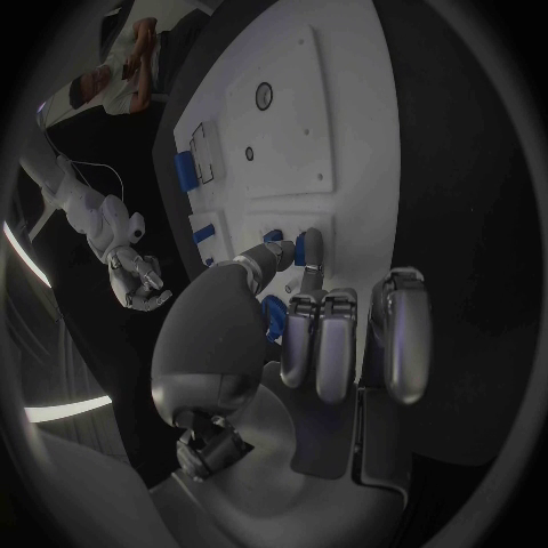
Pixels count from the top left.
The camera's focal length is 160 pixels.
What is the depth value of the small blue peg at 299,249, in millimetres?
138 mm
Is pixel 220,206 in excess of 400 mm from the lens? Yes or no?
no
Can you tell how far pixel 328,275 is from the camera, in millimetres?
146 mm
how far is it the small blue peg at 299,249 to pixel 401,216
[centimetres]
8.8 cm
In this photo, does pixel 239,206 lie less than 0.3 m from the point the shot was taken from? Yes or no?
yes
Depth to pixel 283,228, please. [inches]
6.4 in
